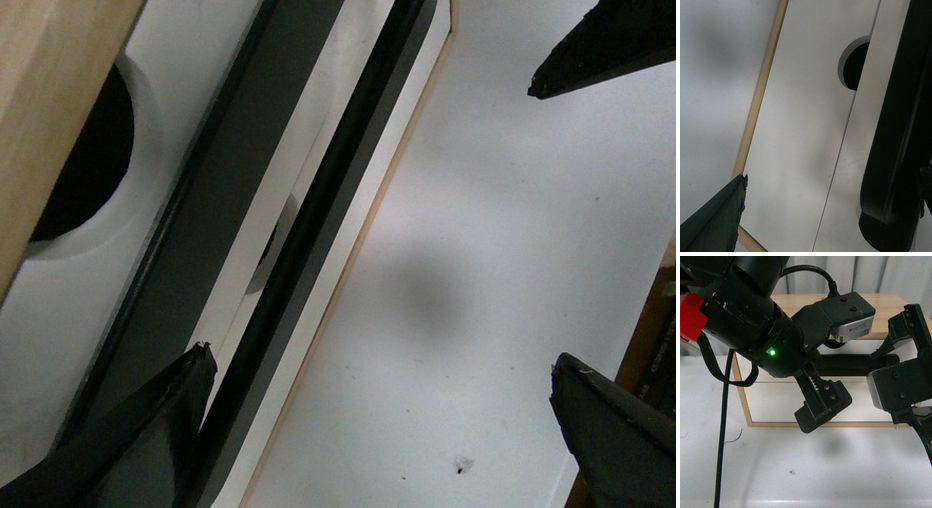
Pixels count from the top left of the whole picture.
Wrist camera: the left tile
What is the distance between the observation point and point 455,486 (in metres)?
0.232

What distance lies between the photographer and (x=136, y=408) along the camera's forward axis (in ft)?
0.246

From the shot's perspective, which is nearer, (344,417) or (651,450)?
(651,450)

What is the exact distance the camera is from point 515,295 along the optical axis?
0.779ft

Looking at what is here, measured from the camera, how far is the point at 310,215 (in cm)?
10.2

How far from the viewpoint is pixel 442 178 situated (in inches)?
10.07

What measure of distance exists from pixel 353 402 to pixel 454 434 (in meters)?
0.060

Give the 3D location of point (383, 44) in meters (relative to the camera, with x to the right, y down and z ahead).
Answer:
(0.012, -0.056, 0.108)

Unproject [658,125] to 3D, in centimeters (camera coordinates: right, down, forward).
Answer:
(17.9, -7.5, 23.3)

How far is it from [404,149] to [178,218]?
193 millimetres

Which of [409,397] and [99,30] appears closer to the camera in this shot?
[99,30]

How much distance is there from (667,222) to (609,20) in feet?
0.563

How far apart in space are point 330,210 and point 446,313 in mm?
163

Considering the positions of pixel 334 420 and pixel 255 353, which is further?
pixel 334 420

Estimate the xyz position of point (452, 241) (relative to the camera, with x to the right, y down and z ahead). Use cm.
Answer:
(6.8, -1.1, 25.0)

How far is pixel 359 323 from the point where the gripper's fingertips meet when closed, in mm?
157

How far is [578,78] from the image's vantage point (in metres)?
0.114

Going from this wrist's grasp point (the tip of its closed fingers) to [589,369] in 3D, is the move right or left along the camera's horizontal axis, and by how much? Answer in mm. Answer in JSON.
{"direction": "right", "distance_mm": 45}

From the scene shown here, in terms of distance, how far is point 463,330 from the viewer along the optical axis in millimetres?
242

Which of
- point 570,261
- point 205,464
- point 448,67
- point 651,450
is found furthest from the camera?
point 448,67

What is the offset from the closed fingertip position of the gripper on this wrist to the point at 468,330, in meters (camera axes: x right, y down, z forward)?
(0.066, 0.019, 0.139)

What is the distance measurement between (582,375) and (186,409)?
83 mm

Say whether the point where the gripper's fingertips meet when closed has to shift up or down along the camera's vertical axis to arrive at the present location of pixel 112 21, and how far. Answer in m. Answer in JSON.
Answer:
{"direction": "up", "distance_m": 0.067}

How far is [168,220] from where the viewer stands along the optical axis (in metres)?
0.100

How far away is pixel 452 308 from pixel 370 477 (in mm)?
108

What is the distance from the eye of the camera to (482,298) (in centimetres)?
24.2

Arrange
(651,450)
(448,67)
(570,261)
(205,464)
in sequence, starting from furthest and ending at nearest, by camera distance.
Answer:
(448,67) > (570,261) > (205,464) > (651,450)
